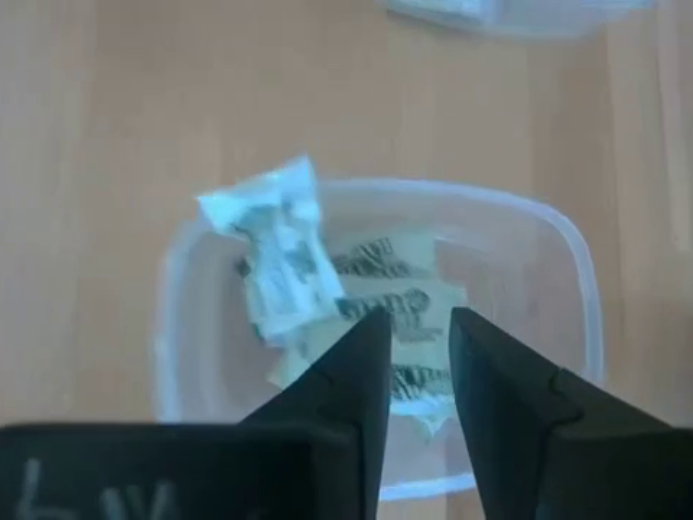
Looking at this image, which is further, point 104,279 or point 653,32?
point 653,32

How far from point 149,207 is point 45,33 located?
0.074 m

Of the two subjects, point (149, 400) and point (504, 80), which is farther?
point (504, 80)

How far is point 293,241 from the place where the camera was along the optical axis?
154 millimetres

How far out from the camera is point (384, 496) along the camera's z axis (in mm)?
185

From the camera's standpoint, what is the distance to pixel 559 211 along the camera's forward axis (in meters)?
0.217

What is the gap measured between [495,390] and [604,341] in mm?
170

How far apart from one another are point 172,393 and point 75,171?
8.9 centimetres

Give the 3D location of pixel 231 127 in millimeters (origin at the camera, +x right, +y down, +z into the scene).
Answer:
(-45, -53, 190)

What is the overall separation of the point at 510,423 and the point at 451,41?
19.3 cm

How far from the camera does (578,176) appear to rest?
0.221 metres

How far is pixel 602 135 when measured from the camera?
0.742 ft

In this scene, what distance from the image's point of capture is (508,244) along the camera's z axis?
210 millimetres

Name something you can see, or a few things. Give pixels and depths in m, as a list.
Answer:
- packet-filled bin [568,312]: 0.212 m

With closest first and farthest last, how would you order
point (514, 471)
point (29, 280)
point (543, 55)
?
point (514, 471)
point (29, 280)
point (543, 55)

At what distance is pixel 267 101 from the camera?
0.194m

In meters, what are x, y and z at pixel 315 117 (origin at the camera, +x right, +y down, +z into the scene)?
(-0.013, -0.059, 0.198)

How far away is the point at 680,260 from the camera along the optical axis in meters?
0.228
